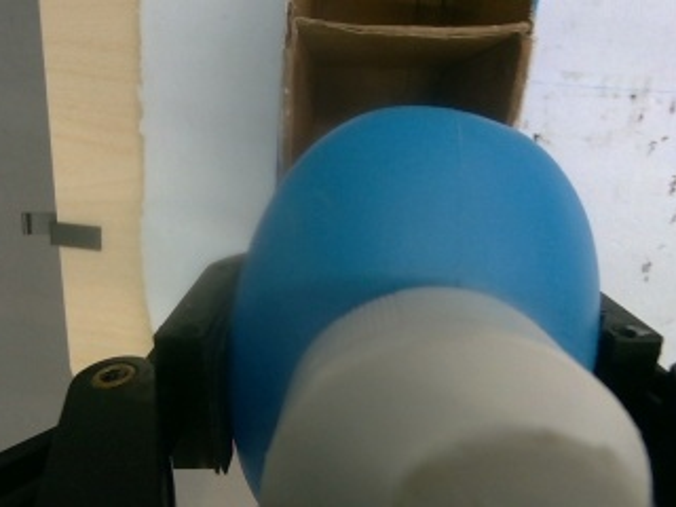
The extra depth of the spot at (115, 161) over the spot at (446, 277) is 308 mm.
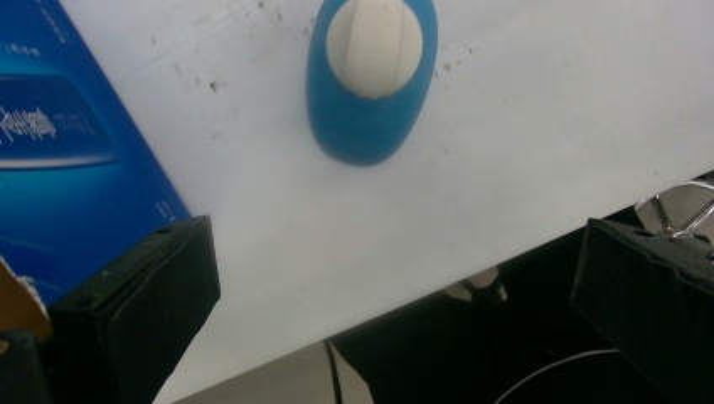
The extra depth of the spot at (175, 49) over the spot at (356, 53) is 180 mm.
